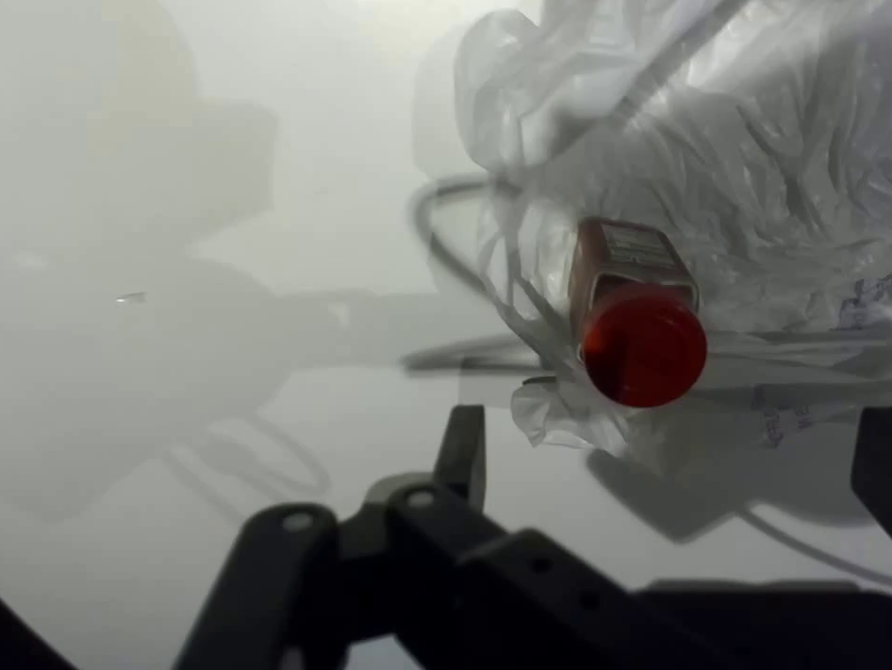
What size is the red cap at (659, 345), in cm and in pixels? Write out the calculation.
Physical span ~ 4.4 cm
Endpoints: (582, 345), (706, 345)
Span in the image = 706 - 582 = 124 px
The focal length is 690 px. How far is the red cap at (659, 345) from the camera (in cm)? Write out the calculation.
Depth = focal length * physical span / span in the image = 690 * 4.4 / 124 = 24.5 cm
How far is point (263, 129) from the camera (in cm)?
32.0
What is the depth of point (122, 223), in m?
0.339
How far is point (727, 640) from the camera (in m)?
0.086
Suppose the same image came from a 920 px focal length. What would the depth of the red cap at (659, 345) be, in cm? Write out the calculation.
Depth = focal length * physical span / span in the image = 920 * 4.4 / 124 = 32.6 cm
